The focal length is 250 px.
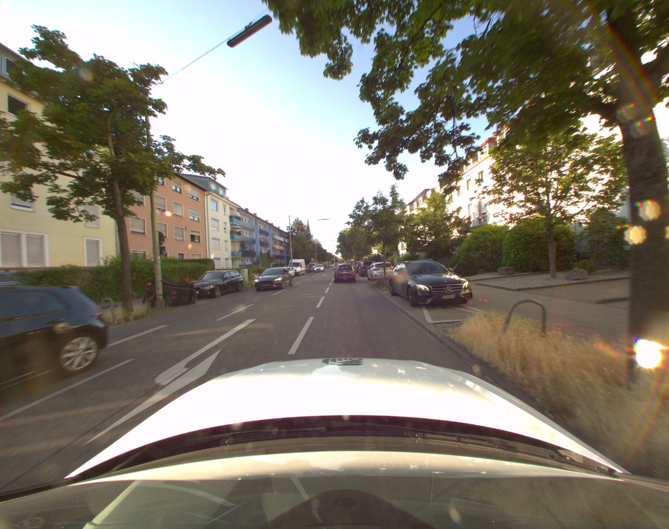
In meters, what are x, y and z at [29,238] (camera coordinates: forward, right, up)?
(15.19, -18.78, 1.47)

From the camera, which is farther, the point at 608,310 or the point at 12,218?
the point at 12,218

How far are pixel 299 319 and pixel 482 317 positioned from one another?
4.50 meters

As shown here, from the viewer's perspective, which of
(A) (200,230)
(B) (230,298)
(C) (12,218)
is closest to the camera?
(B) (230,298)

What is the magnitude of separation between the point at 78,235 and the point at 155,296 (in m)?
13.2

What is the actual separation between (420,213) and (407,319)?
796 inches

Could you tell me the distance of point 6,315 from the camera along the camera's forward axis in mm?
3327

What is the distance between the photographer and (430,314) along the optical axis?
22.0 ft

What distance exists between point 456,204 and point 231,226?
3639 centimetres

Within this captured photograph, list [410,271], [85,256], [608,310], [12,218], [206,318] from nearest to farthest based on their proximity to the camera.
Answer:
1. [608,310]
2. [206,318]
3. [410,271]
4. [12,218]
5. [85,256]

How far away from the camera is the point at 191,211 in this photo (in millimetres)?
31671

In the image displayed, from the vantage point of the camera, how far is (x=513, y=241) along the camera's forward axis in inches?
625

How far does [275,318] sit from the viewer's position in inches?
280

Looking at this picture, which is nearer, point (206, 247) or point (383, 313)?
point (383, 313)

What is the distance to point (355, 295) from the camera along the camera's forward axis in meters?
11.5

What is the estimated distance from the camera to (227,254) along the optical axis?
1597 inches

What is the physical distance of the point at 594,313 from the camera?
5.84 metres

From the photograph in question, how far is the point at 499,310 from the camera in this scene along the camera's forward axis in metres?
5.83

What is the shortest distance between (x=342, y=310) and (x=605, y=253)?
41.5 feet

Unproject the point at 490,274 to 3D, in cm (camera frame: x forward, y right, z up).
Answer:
(1558, 941, -71)

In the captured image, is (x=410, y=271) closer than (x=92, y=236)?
Yes

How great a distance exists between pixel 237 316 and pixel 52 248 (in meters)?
17.7

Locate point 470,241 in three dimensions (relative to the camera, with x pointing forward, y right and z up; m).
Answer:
(18.33, 9.60, 1.59)
